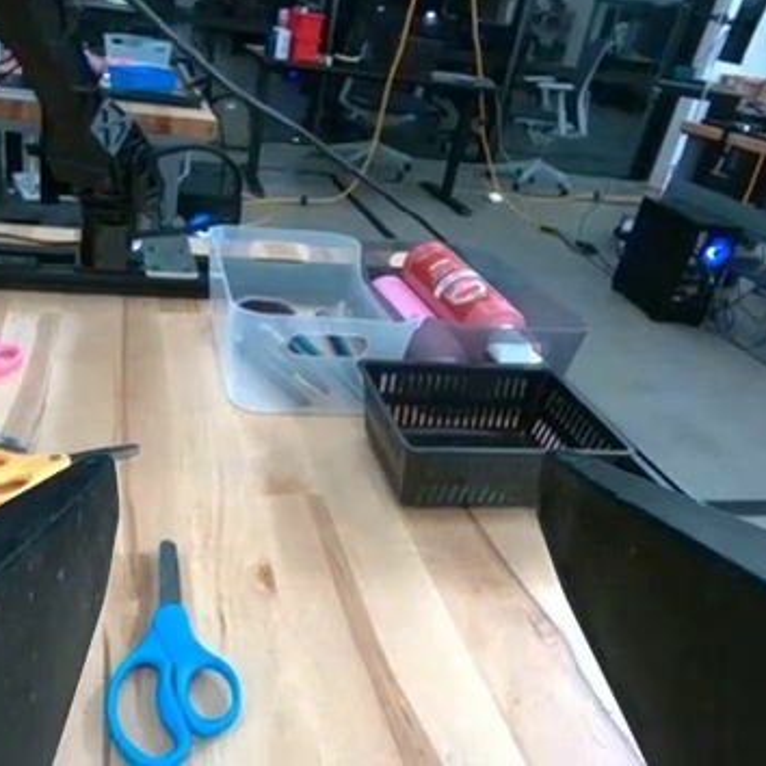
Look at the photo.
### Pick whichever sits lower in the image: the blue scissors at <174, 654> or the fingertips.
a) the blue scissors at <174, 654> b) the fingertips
a) the blue scissors at <174, 654>

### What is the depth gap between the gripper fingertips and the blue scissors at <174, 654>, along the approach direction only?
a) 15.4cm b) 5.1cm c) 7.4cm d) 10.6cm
a) 15.4cm

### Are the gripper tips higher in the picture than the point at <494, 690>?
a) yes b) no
a) yes

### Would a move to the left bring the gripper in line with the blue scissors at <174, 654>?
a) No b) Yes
b) Yes

